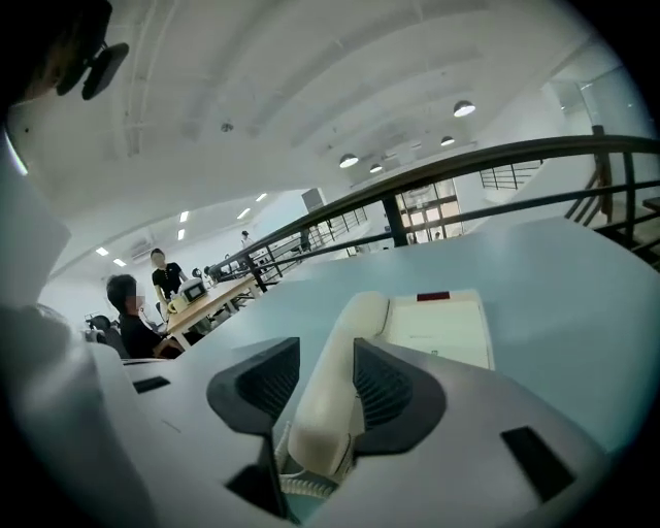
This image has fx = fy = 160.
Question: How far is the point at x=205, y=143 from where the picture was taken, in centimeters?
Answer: 224

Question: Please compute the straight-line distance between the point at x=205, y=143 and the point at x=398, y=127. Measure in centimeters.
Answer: 568

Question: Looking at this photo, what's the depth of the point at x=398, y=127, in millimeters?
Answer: 4084

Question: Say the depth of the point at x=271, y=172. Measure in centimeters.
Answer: 376

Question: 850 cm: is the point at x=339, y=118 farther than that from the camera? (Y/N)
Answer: N

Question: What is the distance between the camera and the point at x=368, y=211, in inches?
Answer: 299

